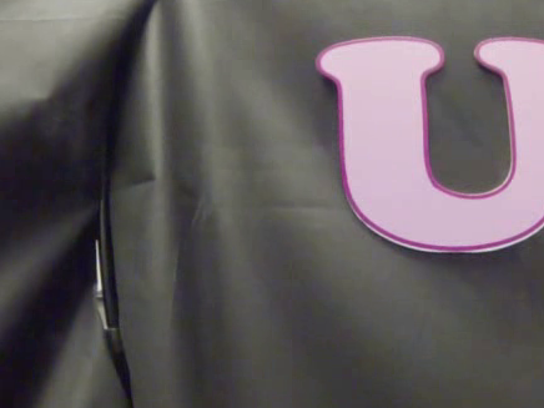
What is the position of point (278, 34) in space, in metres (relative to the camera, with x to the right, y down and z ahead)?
(0.002, -0.259, 0.499)

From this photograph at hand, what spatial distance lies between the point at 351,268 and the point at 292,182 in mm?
134

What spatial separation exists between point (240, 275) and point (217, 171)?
14.5 centimetres

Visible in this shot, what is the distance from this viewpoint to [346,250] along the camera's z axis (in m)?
0.46

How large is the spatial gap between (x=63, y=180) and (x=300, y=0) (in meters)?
0.39

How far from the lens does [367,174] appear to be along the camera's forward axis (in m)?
0.46

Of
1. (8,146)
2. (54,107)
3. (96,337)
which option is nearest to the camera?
(8,146)

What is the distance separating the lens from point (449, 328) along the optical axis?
1.367 feet

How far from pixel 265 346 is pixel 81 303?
0.732 ft

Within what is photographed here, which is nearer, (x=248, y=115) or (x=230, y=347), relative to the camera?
(x=230, y=347)

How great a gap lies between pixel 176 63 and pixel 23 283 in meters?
0.34

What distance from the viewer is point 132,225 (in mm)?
427

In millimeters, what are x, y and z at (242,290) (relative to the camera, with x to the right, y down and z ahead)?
(-35, 114, 466)

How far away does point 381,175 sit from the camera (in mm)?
455

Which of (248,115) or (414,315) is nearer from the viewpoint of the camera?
(414,315)

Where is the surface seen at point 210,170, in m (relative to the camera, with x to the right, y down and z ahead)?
(-0.075, -0.048, 0.491)

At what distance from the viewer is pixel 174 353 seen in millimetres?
393

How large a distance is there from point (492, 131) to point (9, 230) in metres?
0.52

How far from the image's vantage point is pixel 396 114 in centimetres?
45.0

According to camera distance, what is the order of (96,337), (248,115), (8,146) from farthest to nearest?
(248,115), (96,337), (8,146)

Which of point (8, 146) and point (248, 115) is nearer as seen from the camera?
point (8, 146)

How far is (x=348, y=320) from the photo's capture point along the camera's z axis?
446 millimetres

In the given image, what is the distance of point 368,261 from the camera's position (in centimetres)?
45.1
